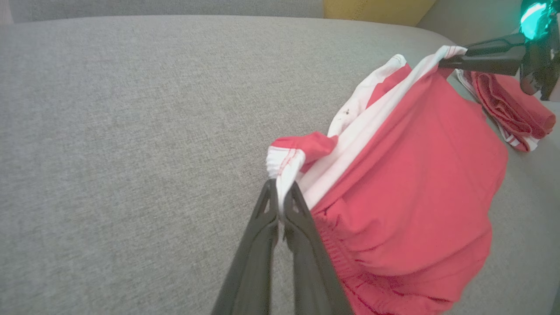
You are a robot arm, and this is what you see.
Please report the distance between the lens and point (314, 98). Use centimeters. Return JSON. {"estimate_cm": 20.0}
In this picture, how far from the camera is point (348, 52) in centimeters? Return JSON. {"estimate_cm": 26.9}
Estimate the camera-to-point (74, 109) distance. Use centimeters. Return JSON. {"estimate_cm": 13.3}
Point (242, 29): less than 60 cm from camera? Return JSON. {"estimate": true}
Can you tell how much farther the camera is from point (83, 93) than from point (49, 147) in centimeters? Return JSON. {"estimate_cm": 2.3}
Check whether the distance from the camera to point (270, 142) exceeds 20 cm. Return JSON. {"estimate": false}
